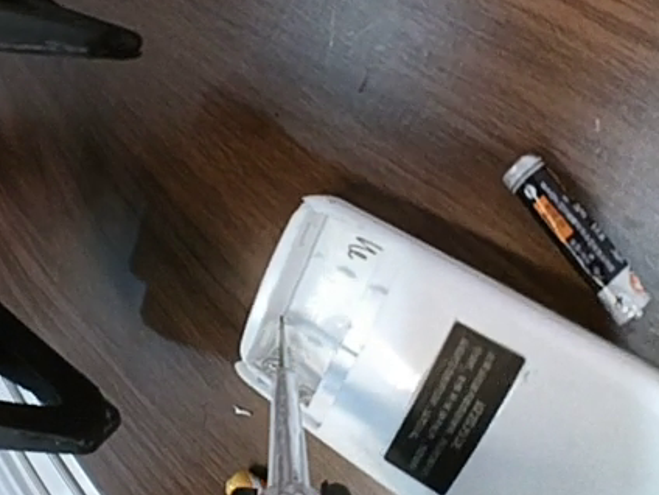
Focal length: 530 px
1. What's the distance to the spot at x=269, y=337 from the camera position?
13.5 cm
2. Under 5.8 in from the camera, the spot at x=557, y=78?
yes
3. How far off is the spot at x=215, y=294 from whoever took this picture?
16.0 cm
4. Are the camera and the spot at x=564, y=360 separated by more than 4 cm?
yes
